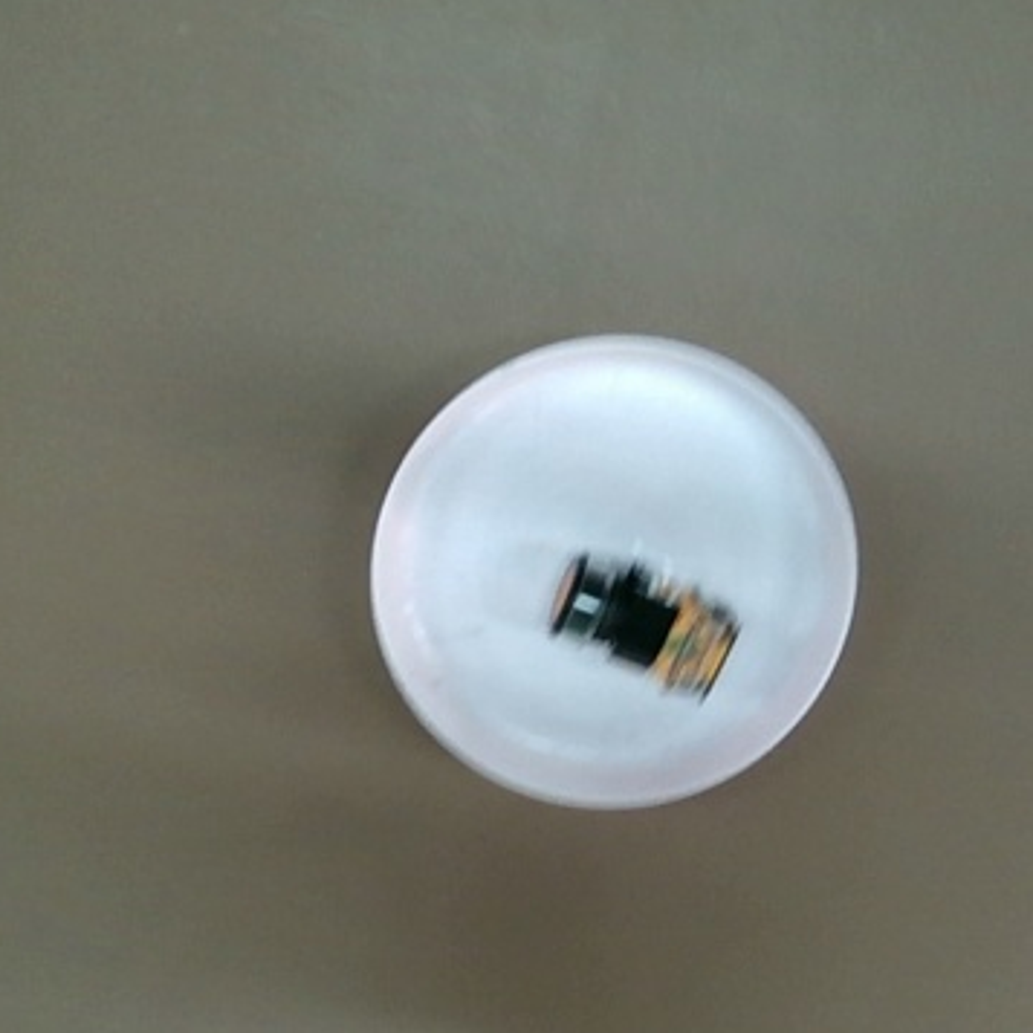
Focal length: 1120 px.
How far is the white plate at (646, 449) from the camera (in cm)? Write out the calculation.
True span: about 18.5 cm
Edge pixels: (371, 571), (855, 571)
Span in pixels = 855 - 371 = 484 px
Distance from the camera = focal length * true span / span in pixels = 1120 * 18.5 / 484 = 42.8 cm
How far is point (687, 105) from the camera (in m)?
0.389
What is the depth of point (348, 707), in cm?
47.9
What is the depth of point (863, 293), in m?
0.405
